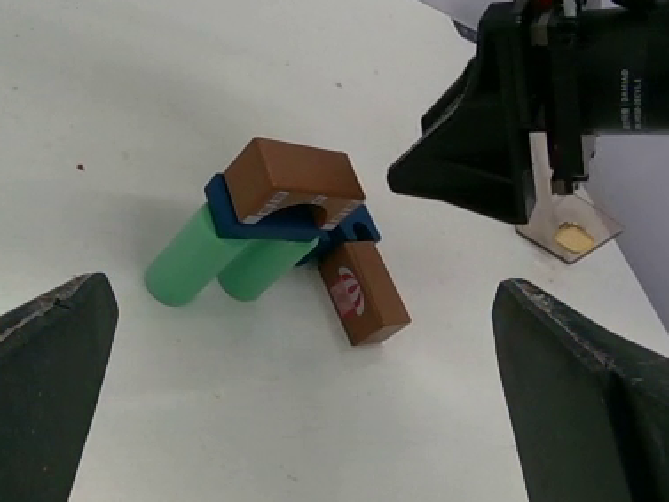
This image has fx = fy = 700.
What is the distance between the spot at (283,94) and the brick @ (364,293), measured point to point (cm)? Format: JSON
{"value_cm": 19.4}
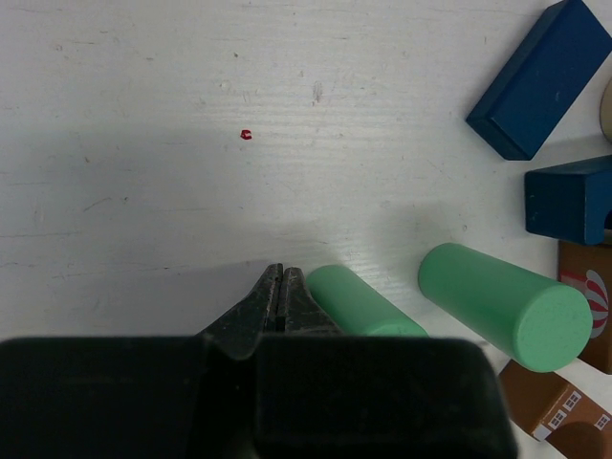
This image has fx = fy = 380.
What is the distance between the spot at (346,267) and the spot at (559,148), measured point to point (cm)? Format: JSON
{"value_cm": 11.6}
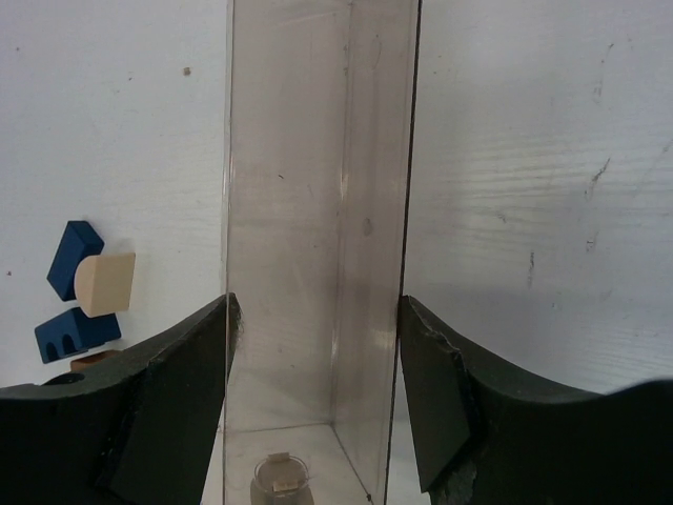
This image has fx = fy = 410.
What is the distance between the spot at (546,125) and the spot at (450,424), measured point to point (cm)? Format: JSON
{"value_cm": 13.3}
